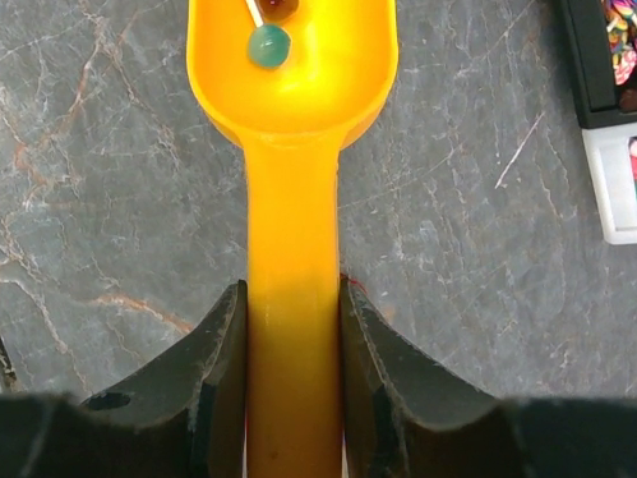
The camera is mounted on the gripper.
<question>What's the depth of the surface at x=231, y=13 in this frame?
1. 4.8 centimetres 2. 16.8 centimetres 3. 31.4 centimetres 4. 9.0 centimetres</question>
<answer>2.</answer>
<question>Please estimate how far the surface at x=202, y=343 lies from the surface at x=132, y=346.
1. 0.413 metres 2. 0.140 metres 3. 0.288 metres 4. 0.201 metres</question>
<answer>3.</answer>
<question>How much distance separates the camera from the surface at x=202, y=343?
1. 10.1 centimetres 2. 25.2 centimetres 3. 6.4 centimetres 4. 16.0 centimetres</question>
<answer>1.</answer>
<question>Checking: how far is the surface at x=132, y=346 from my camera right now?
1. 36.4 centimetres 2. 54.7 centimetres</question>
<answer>1.</answer>
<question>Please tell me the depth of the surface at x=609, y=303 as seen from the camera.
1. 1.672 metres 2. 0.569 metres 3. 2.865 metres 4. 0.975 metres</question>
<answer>2.</answer>
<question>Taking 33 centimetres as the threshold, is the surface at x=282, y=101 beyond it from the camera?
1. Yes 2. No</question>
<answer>2.</answer>
